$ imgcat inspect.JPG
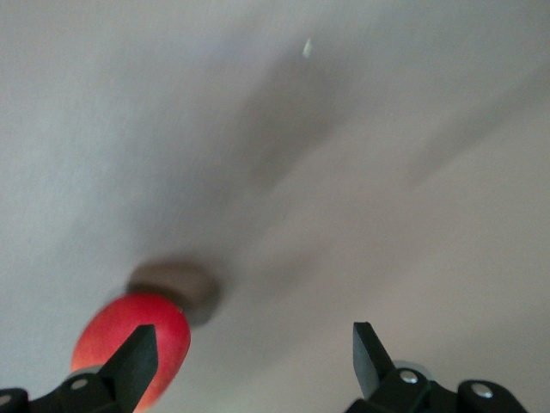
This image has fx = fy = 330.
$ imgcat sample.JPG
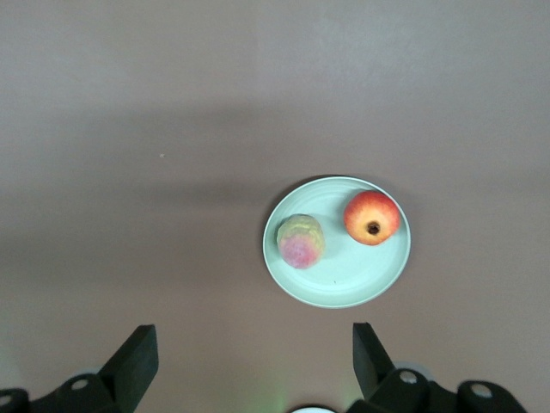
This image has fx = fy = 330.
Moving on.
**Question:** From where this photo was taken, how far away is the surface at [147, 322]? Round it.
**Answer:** 63 centimeters

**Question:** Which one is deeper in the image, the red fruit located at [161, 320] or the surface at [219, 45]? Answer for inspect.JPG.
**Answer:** the red fruit located at [161, 320]

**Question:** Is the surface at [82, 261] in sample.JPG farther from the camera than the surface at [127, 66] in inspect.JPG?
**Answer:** yes

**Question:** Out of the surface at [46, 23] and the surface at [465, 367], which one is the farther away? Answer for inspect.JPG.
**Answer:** the surface at [465, 367]

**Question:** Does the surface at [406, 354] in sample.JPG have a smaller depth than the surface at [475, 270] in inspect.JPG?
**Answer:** no

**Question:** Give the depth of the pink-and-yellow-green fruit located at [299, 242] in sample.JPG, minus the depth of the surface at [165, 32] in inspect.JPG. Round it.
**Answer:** 31 centimeters

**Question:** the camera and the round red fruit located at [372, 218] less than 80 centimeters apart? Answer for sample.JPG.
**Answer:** yes

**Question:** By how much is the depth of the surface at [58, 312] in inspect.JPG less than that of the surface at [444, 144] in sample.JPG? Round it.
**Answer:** 21 centimeters

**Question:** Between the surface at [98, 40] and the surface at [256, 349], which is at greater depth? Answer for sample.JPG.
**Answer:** the surface at [256, 349]

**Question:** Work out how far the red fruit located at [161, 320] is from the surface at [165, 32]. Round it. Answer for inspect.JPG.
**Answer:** 18 centimeters

